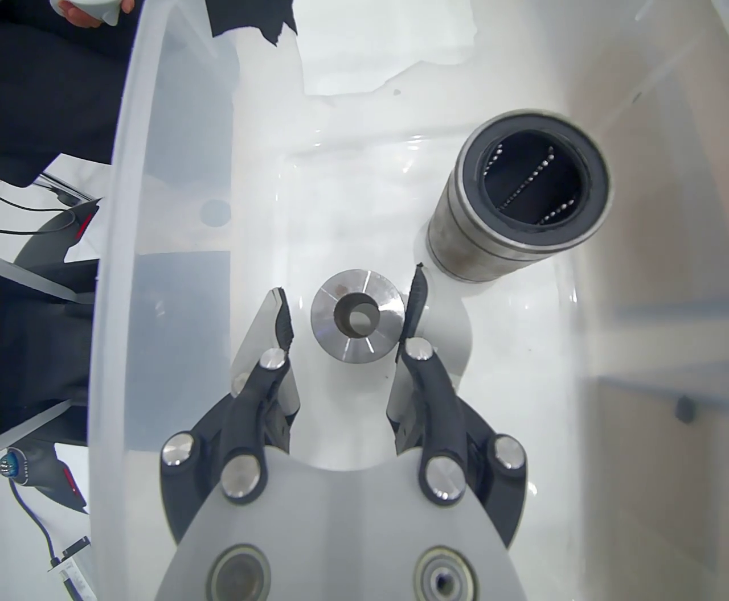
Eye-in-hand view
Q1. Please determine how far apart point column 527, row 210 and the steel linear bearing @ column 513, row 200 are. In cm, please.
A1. 0.7

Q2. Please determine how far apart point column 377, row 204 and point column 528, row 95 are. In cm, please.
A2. 11.4

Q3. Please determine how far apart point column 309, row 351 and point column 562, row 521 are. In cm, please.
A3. 16.6

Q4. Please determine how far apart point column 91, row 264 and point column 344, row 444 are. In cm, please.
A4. 55.5

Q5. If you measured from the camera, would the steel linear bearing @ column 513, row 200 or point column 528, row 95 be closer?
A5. steel linear bearing @ column 513, row 200

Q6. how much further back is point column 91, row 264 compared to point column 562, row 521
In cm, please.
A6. 31.6

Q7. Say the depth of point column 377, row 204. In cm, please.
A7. 16.6

